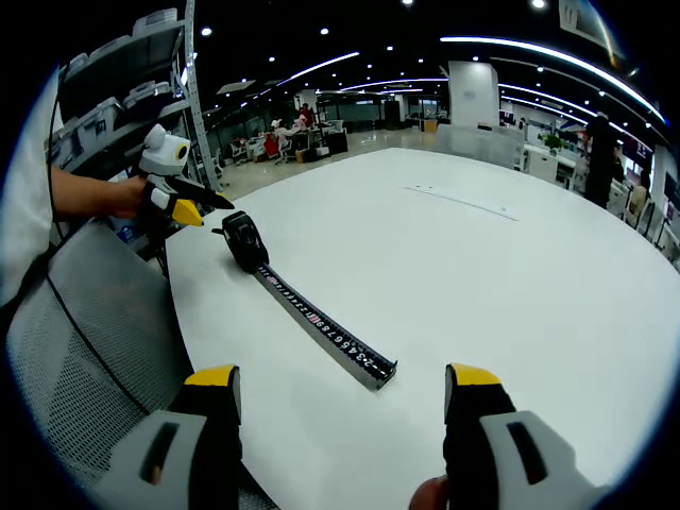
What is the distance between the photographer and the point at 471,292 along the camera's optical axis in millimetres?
247

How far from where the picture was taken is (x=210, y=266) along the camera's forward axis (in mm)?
361

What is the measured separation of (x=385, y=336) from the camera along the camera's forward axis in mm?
218

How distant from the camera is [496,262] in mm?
282

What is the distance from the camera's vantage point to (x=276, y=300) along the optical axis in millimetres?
275

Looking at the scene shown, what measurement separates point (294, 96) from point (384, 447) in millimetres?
6893

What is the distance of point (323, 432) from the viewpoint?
14.5cm

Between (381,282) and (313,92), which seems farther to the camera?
(313,92)

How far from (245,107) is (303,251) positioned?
657.7cm

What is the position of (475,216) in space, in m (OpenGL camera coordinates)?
(0.272, 0.098, -0.401)

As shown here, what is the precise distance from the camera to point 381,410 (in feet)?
0.51

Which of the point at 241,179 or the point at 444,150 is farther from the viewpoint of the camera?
the point at 241,179

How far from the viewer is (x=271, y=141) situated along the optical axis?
14.995 ft

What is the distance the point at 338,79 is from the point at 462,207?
22.086 feet

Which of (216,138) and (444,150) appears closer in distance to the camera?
(444,150)

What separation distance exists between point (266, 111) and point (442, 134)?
5.87 metres

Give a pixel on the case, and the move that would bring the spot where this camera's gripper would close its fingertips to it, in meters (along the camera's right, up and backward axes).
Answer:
[242,237], offset (-0.154, 0.101, -0.183)

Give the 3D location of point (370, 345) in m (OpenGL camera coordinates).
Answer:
(0.026, -0.081, -0.211)
